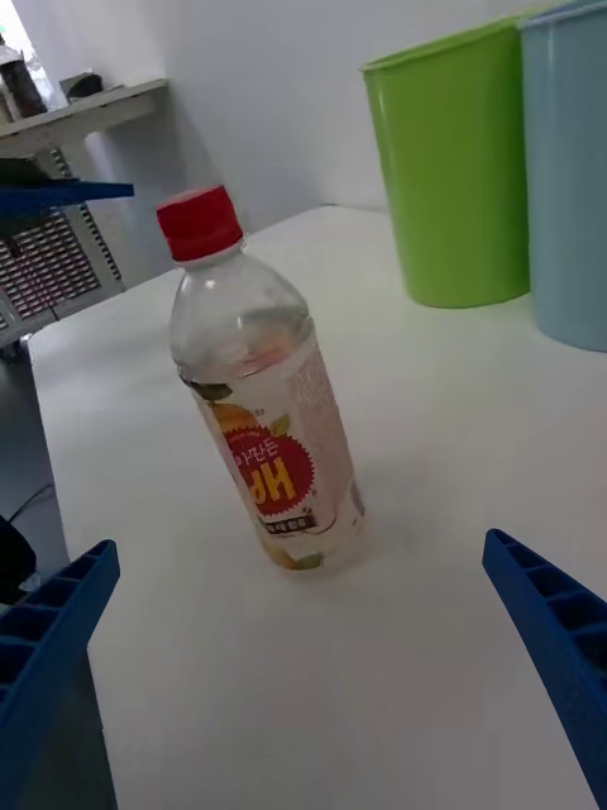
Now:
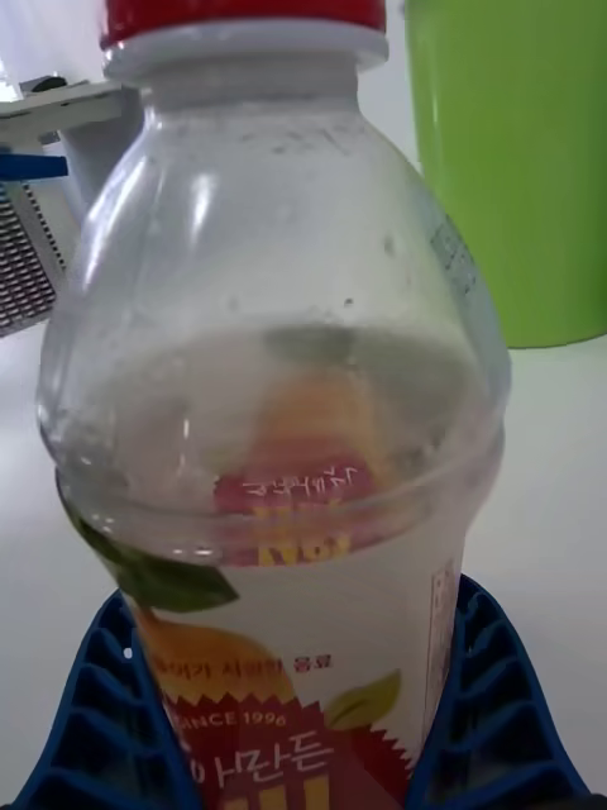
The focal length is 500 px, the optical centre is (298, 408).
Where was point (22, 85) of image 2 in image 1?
[61, 83]
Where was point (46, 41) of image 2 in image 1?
[83, 42]
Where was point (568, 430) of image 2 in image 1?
[462, 361]
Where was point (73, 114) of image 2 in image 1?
[111, 114]
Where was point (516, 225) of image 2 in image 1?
[437, 222]
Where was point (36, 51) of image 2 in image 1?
[73, 51]
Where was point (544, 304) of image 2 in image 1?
[462, 276]
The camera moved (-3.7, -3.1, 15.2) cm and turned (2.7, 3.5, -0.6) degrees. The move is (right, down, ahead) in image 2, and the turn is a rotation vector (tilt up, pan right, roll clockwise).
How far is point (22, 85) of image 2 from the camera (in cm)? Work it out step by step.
Match in image 1: (61, 83)
Lens distortion: too large to triangulate
Estimated depth: about 173.1 cm
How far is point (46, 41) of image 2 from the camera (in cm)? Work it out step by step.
Match in image 1: (83, 42)
Lens distortion: too large to triangulate
Estimated depth: about 153.7 cm
